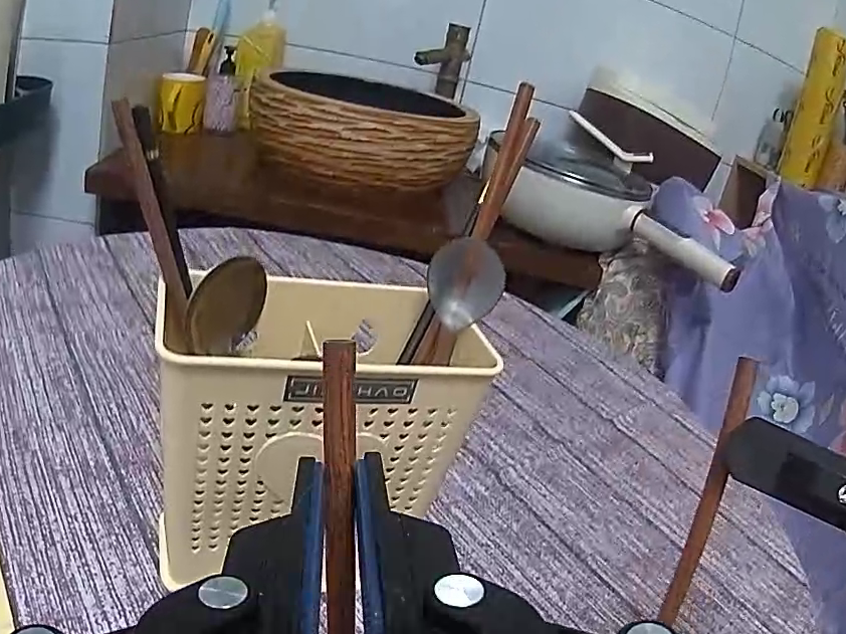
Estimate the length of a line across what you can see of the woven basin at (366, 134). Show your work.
Real size ≈ 34.9 cm
Edge pixels: (247, 120), (472, 147)
Size in the image = √((472 − 247)² + (147 − 120)²) = 227 px
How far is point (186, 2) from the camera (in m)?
1.085
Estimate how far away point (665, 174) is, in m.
0.974
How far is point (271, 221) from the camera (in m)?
0.848
